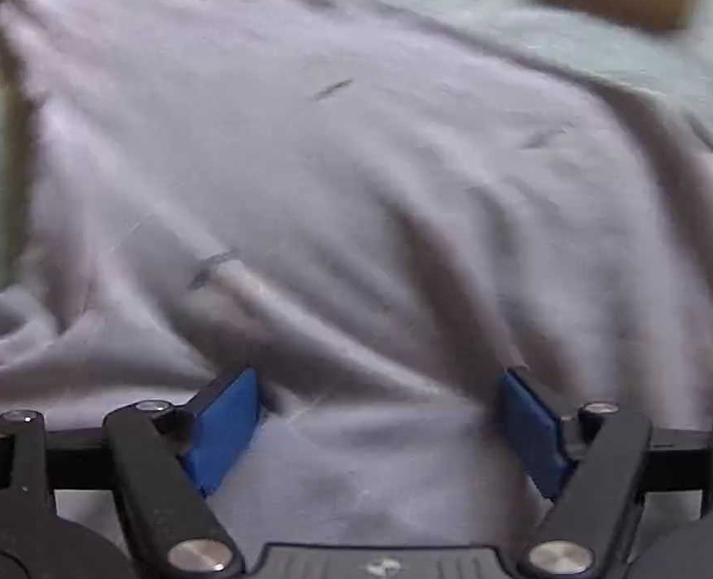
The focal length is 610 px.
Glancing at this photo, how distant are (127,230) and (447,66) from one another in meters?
0.150

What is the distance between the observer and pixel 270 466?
0.131m

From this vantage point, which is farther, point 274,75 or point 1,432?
point 274,75

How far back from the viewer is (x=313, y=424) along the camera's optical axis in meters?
0.146

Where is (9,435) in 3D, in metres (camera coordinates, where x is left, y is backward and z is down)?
(0.054, -0.083, 0.024)

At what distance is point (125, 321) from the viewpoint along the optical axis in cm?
15.9

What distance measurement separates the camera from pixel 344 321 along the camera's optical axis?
16.7 cm

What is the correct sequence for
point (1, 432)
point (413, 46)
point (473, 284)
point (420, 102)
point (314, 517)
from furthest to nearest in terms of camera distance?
point (413, 46), point (420, 102), point (473, 284), point (314, 517), point (1, 432)

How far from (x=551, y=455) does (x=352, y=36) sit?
21.9cm

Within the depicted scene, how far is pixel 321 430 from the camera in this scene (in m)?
0.144

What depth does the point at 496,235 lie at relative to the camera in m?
0.186

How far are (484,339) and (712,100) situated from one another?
184mm

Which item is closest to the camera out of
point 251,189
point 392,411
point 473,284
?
point 392,411

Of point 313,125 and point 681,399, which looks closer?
point 681,399

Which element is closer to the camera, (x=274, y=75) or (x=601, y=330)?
(x=601, y=330)

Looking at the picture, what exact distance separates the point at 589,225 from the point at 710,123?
0.339 ft

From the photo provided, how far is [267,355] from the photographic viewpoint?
15.8cm

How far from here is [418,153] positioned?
209mm

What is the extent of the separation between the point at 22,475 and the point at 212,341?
0.091 meters

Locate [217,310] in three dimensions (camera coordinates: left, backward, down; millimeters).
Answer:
(38, -165, 6)

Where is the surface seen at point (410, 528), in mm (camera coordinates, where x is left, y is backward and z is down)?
(-11, -122, 51)

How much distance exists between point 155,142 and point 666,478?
0.193 metres

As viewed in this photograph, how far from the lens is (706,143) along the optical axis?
0.217 m
